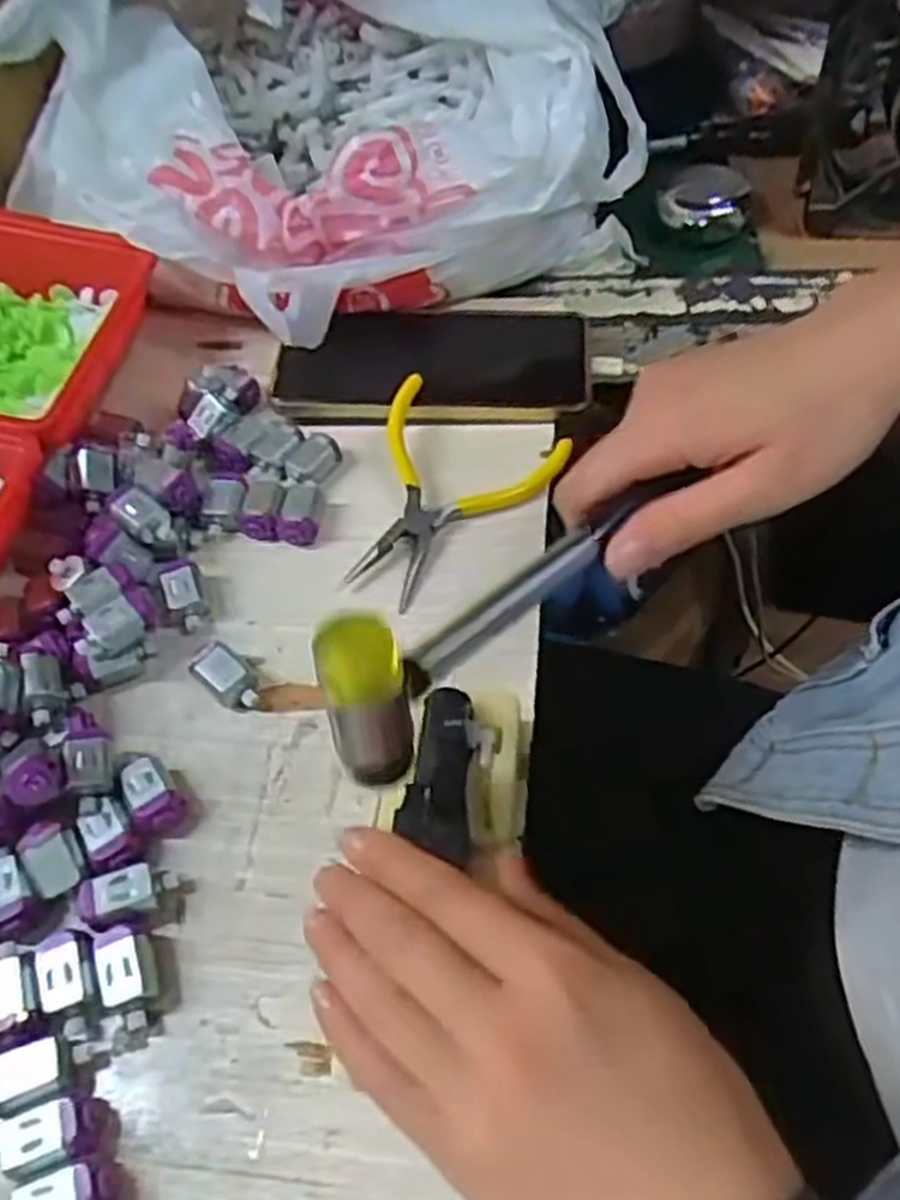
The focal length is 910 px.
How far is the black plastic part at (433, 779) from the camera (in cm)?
31.9
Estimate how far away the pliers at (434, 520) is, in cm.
43.4
